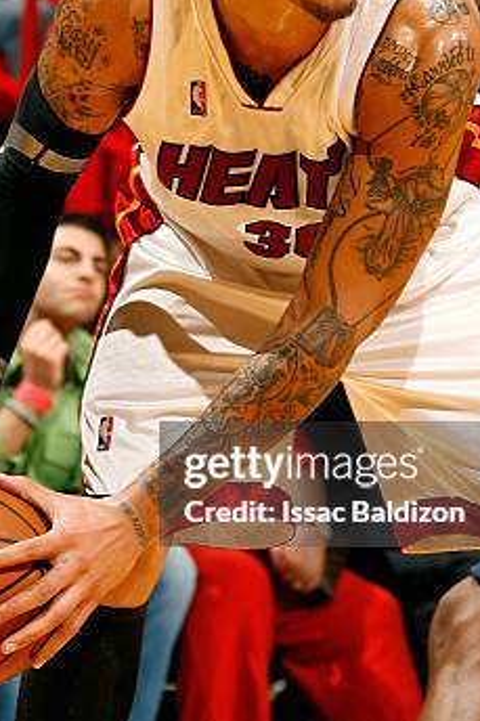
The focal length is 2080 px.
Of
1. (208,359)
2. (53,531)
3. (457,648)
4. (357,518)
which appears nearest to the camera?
(457,648)

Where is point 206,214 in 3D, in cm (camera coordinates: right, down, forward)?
(-6, -25, 360)

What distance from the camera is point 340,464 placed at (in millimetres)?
3817

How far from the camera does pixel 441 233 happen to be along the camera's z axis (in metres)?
3.80

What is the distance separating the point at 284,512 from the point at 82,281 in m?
1.87

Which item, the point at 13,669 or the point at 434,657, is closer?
the point at 434,657

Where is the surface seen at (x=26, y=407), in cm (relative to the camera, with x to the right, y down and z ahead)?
(-55, 12, 534)

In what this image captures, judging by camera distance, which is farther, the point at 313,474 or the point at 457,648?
the point at 313,474

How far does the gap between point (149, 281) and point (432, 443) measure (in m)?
0.58

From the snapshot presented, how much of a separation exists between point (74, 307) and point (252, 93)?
7.00ft

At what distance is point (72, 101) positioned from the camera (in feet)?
11.4

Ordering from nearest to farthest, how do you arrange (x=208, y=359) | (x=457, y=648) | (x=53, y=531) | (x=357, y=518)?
(x=457, y=648) → (x=53, y=531) → (x=208, y=359) → (x=357, y=518)

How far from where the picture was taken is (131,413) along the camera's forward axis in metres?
3.55

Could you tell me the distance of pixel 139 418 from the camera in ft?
11.6

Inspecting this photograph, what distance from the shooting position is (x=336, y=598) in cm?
553

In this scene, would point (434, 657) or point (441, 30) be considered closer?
point (434, 657)

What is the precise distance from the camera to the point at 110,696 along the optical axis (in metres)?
3.48

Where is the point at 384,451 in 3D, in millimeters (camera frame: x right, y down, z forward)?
(258, 162, 3721)

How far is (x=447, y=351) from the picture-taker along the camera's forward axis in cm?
370

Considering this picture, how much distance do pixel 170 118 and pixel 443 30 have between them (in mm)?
490

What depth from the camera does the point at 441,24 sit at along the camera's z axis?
131 inches

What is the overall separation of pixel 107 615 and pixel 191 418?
36 cm

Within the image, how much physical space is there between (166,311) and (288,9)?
59 cm
